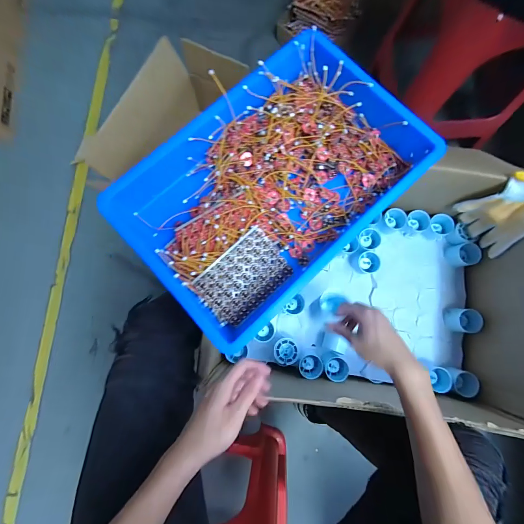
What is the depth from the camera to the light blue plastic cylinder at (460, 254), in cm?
68.2
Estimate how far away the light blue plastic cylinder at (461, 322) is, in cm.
65.8
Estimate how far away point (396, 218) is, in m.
0.681
